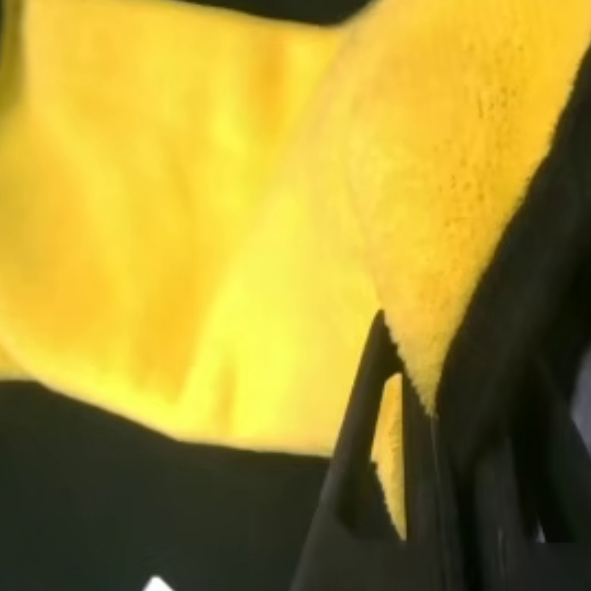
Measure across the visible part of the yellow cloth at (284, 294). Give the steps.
True size ≈ 14.4 cm
Edge pixels: (284, 23), (284, 449)
Size in pixels = 449 − 23 = 426 px
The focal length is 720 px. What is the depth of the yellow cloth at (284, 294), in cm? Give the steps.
Depth = focal length × true size / size in pixels = 720 × 14.4 / 426 = 24.3 cm
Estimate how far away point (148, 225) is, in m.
0.253
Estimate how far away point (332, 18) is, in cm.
24.0
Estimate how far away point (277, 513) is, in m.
0.243
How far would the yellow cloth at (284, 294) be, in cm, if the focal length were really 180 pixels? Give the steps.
Depth = focal length × true size / size in pixels = 180 × 14.4 / 426 = 6.1 cm
